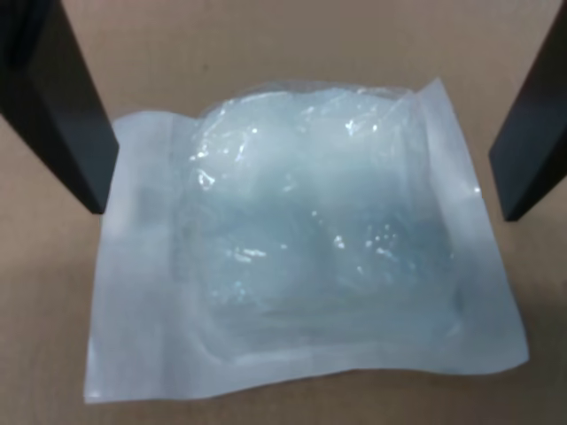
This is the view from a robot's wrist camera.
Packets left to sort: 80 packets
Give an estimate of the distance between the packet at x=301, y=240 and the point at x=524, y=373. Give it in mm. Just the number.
55

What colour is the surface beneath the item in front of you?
Brown

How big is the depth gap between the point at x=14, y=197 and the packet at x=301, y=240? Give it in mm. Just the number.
34

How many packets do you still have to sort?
There are 80 packets left to sort.

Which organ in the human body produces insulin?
The pancreas

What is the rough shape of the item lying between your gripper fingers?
Roughly rectangular

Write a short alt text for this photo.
A sealed packet with a clear plastic front lies on a brown surface between two dark gripper fingers.

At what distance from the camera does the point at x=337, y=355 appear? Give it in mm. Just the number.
112

